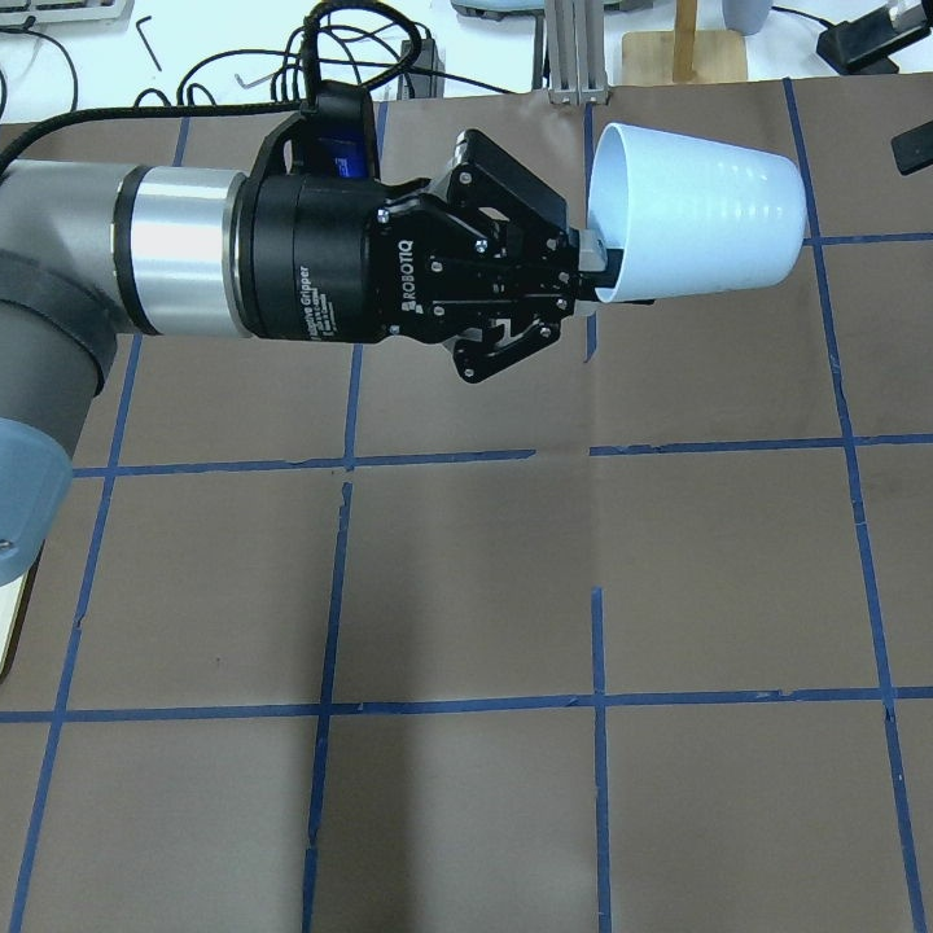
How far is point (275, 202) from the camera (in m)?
0.386
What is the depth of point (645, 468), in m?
0.872
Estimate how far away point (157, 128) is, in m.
1.093
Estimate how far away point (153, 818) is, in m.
0.765
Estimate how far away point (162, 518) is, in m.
0.877
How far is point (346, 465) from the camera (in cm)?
89.8
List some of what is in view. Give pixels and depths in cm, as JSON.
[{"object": "wooden mug tree stand", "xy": [687, 53], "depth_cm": 114.6}, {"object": "aluminium frame post", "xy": [578, 48], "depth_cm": 99.4}, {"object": "blue cup on desk", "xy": [744, 17], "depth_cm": 117.9}, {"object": "black allen key", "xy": [143, 36], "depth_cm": 127.9}]
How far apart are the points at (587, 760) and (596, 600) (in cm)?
13.9
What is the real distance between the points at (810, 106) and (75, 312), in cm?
89.7
